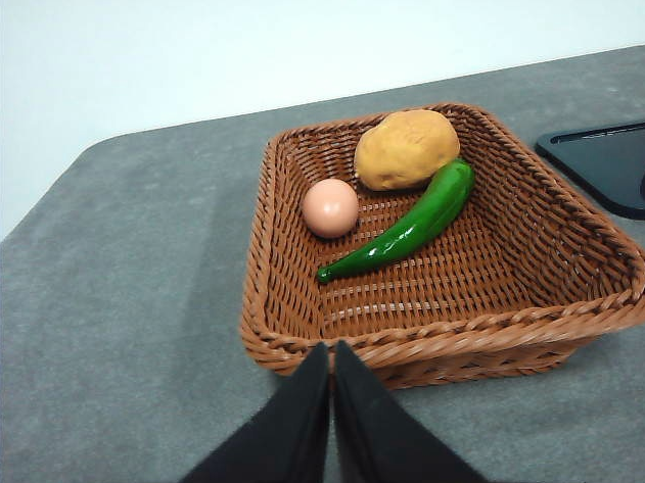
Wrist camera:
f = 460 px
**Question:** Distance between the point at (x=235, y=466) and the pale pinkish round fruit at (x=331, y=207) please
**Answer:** ~27.8 cm.

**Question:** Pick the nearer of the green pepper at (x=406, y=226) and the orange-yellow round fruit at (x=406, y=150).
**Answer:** The green pepper.

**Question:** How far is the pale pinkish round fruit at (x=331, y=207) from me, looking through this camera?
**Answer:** ~34.1 cm.

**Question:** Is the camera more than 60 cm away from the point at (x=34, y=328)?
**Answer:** No.

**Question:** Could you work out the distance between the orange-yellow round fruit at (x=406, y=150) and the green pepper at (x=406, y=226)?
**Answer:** ~8.0 cm.

